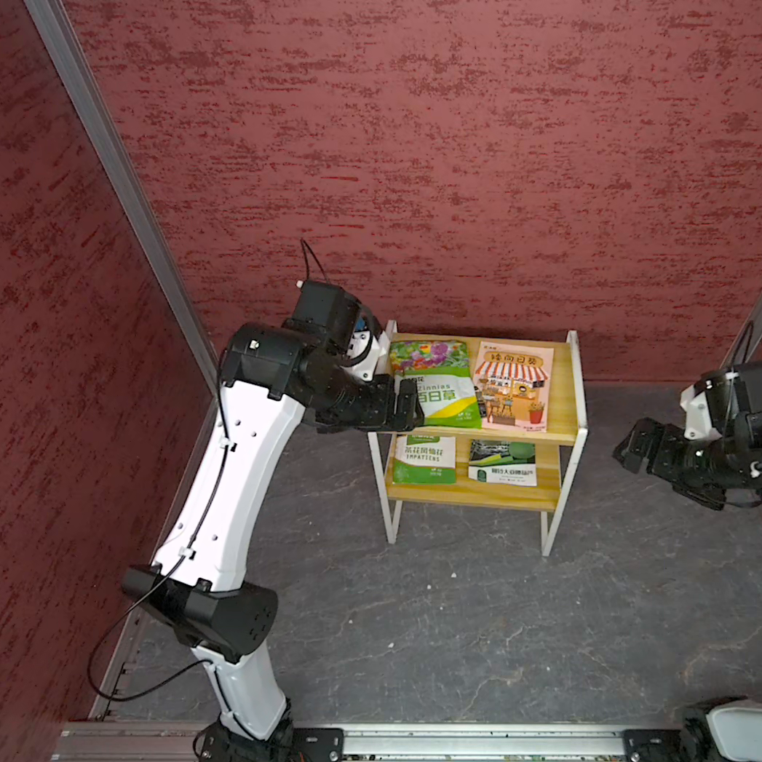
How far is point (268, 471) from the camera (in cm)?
49.2
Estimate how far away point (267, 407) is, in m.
0.465
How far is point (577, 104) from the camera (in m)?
0.805
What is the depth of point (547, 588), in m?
0.923
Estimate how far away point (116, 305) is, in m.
0.890
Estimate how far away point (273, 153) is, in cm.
86.5
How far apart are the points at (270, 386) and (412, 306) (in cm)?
68.1
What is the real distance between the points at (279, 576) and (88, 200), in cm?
67.9
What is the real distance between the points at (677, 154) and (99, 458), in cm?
106.5
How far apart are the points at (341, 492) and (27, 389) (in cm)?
52.0
